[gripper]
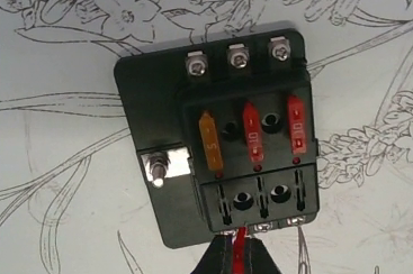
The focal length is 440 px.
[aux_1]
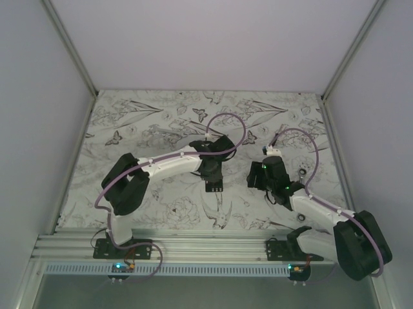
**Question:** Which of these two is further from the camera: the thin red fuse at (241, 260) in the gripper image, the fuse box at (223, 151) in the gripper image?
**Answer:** fuse box

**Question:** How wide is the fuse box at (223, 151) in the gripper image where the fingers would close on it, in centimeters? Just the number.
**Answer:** 7.0

